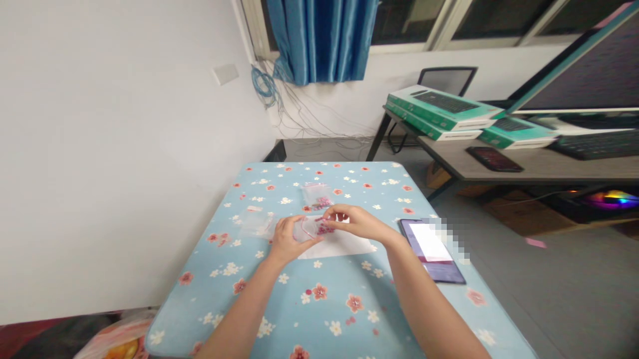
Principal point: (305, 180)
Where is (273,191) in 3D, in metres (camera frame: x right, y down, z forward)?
(-0.103, 0.046, 0.513)

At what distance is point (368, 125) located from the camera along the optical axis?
6.514ft

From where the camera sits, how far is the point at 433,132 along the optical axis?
613 mm

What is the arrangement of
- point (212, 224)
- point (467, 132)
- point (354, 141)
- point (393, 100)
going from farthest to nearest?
point (354, 141) > point (393, 100) > point (467, 132) > point (212, 224)

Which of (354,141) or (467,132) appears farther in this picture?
(354,141)

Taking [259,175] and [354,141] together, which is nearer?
[259,175]

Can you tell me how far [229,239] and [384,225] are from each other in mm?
354

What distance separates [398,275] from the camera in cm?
25.0

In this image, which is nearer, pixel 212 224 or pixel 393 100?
pixel 212 224

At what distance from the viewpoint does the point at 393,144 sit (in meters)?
1.967

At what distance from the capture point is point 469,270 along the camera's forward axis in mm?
307

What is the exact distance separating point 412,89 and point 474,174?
2.315 feet

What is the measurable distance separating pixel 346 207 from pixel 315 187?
19.0 cm

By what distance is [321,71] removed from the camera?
134.8 centimetres

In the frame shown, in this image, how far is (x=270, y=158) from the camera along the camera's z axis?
4.209 ft

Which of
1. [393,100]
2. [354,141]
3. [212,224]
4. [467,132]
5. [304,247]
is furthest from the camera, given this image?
[354,141]

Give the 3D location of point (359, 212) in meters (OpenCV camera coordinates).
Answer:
(0.098, 0.075, 0.287)

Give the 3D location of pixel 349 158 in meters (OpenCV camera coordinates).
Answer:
(0.461, -0.308, 1.666)

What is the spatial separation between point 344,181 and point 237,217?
35.5 cm

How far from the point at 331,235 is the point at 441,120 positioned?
2.261ft

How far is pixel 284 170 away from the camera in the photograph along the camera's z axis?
1.926ft

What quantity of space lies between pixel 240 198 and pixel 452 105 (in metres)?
0.899

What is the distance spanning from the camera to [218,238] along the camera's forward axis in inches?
15.48
